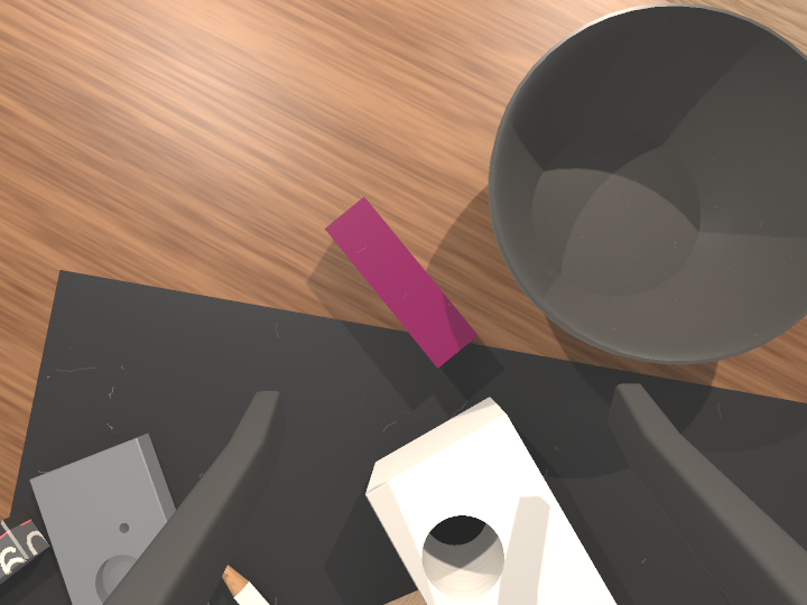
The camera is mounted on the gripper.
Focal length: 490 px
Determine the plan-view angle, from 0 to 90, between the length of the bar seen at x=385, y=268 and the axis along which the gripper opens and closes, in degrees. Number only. 52
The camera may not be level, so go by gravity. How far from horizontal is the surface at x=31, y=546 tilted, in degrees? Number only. 90
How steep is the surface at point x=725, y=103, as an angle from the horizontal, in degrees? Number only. 59
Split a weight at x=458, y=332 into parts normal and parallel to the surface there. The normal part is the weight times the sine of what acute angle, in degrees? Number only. 90
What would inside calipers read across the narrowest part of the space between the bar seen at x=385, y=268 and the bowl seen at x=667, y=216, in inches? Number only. 1
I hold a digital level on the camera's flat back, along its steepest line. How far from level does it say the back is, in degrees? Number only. 3
